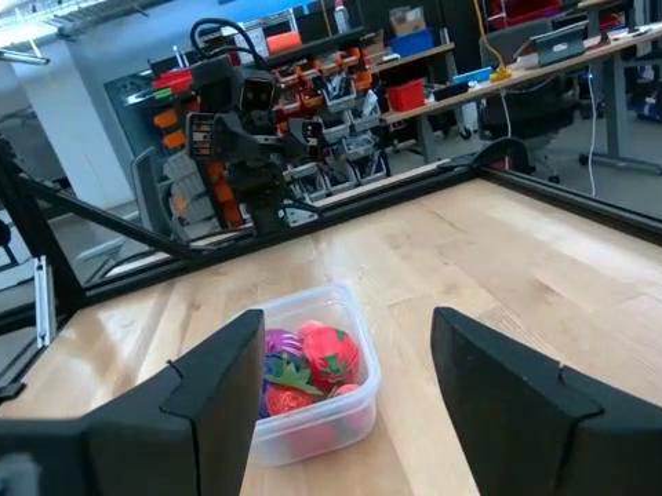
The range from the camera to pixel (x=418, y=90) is 234.2 cm.
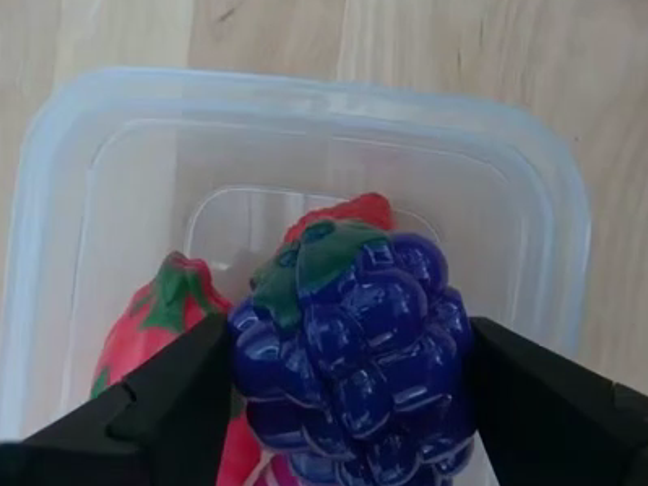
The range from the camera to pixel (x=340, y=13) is 15.7 cm.
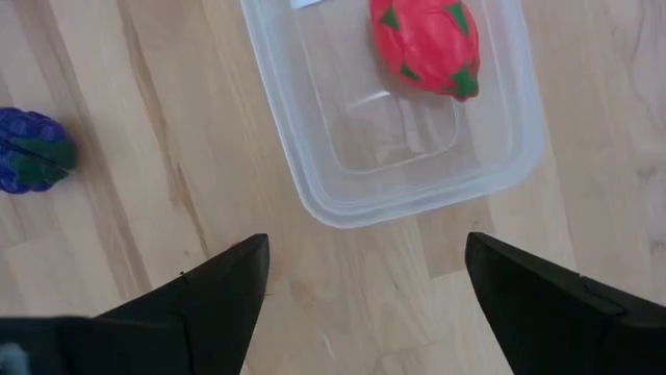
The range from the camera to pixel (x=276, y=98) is 21.1 cm.
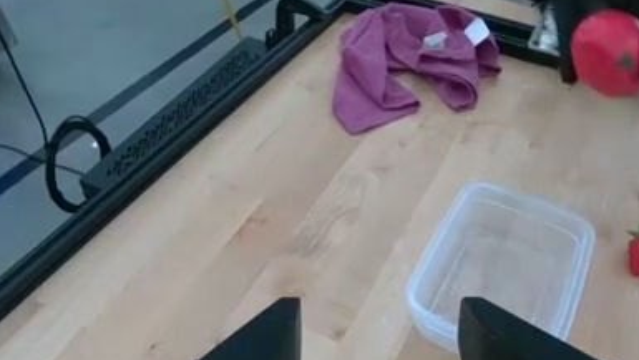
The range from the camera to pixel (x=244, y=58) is 122.7 cm.
